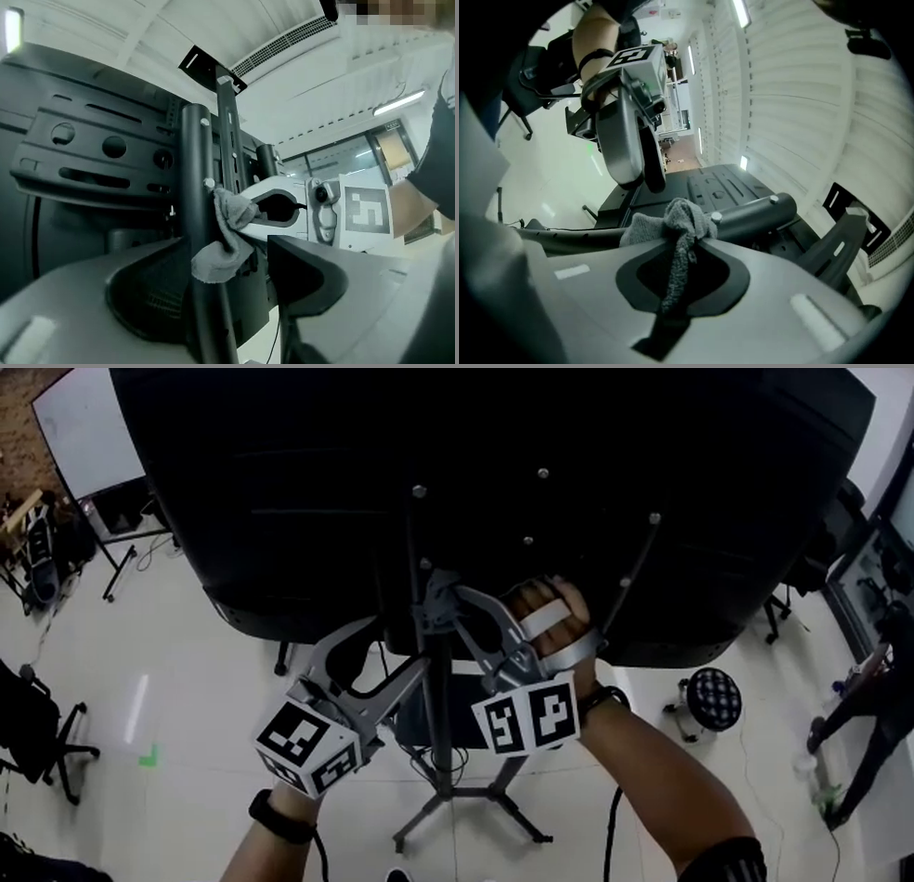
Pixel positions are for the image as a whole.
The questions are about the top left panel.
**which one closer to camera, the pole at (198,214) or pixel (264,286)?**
the pole at (198,214)

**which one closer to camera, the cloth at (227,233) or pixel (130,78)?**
the cloth at (227,233)

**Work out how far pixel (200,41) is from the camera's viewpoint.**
98.5 cm

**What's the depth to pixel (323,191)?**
14.2 cm

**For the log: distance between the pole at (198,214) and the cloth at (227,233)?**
3.9 cm

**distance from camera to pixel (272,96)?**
148.0 cm

